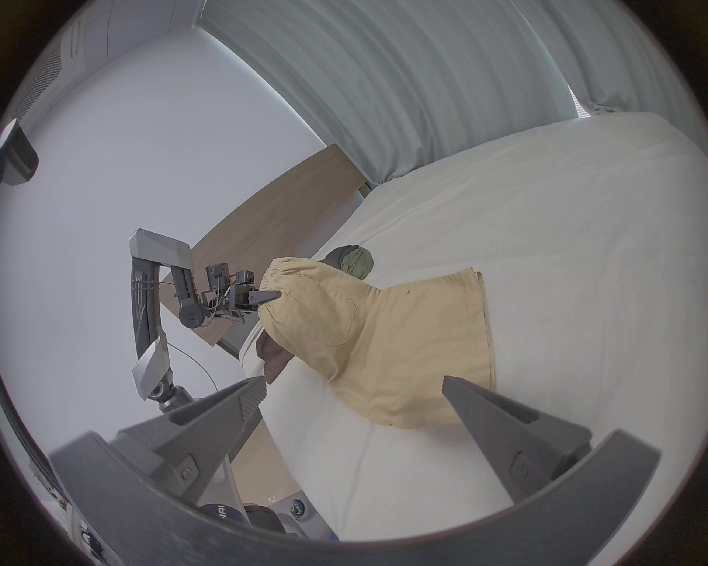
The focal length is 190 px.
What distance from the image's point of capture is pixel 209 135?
801 mm

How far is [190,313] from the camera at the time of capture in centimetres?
32.8

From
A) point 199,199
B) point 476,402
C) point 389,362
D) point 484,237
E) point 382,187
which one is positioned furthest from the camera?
point 382,187

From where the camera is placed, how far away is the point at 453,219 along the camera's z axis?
457 mm

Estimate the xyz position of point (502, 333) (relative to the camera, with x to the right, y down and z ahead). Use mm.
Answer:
(198, 66, 208)

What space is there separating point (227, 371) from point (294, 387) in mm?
681

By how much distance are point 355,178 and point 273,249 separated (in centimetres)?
83.4

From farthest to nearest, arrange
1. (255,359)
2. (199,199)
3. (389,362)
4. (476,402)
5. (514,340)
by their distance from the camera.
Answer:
(199,199)
(255,359)
(389,362)
(514,340)
(476,402)

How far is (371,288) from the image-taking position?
40.1 cm

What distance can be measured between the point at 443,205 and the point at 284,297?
540 millimetres

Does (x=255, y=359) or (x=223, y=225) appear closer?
(x=255, y=359)

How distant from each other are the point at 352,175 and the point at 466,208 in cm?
110.5

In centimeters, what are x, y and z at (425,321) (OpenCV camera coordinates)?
(12.3, 6.3, 31.1)

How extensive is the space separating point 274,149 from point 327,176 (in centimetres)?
40.8

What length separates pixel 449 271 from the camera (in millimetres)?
348

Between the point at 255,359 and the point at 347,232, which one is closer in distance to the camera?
the point at 255,359

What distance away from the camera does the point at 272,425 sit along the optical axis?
349mm

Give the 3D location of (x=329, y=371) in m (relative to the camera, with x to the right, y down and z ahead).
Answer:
(-0.043, 0.157, 0.321)

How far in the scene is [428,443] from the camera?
6.91 inches

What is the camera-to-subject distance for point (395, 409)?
8.42 inches

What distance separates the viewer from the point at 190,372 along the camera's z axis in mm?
731

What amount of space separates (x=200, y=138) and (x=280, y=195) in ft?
2.142

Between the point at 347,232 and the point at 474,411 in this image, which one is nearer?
the point at 474,411
